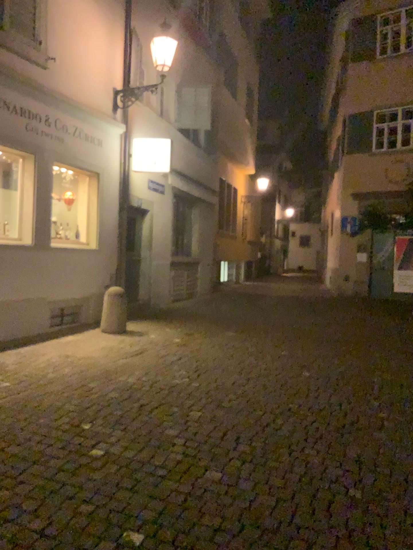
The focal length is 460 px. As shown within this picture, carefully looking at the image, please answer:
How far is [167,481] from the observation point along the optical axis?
112 inches

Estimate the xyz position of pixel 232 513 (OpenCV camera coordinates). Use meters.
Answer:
(0.15, 1.36, 2.57)

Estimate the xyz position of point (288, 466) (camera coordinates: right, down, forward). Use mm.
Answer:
(560, 1340, 3137)

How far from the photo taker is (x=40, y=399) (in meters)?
4.00

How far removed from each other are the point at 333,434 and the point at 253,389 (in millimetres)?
1130

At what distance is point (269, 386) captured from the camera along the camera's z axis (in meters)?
4.82

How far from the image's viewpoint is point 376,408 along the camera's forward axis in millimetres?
4406

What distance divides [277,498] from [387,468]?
1.01 m

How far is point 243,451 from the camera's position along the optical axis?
3.32 metres

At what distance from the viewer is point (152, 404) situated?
410 centimetres

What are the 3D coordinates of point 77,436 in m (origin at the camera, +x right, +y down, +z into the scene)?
(-0.93, 1.22, 3.37)

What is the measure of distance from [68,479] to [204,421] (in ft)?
4.29

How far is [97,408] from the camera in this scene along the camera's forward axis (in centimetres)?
390

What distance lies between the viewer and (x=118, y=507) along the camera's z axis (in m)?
2.55

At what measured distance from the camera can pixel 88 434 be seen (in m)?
3.41
